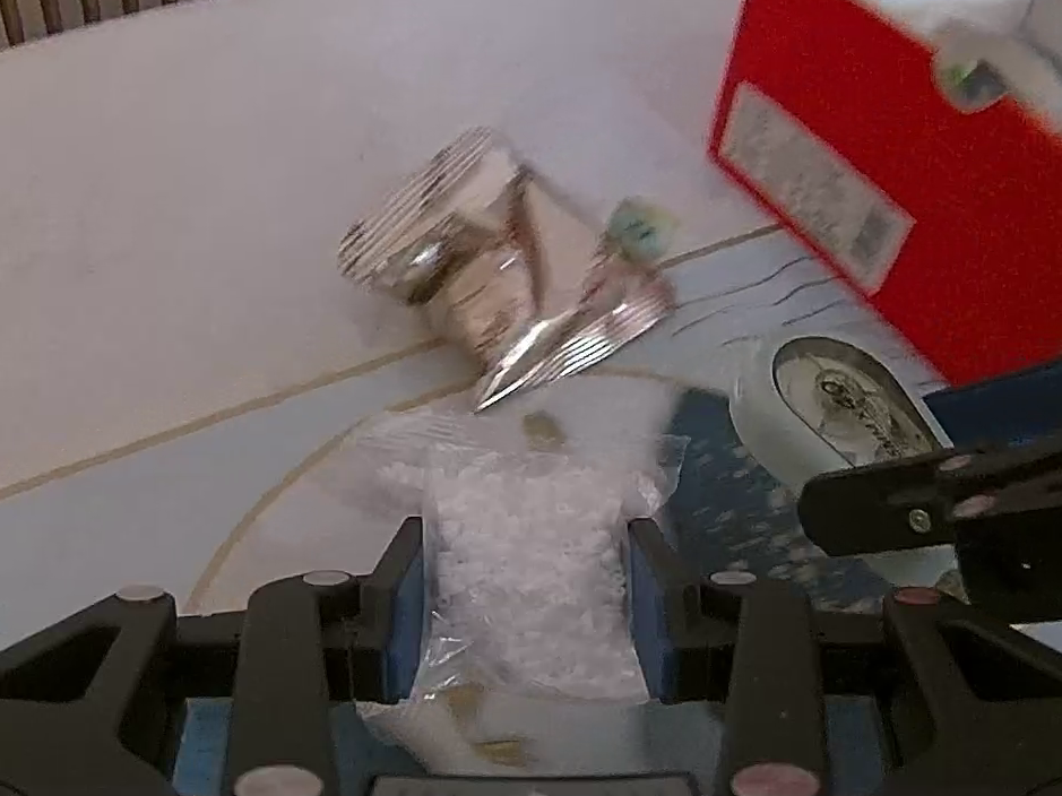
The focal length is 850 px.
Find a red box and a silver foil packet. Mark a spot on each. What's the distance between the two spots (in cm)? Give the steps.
Red box: pixel (974, 228), depth ~ 26.4 cm
Silver foil packet: pixel (477, 243), depth ~ 26.6 cm
Offset in the image plane ~ 17.1 cm
Depth offset = 26.6 - 26.4 = 0.2 cm
Total distance = sqrt(offset in the image plane**2 + depth offset**2) = sqrt(17.1**2 + 0.2**2) = 17.1 cm
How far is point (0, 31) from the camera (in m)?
0.856
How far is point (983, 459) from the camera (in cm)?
11.9
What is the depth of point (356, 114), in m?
0.378
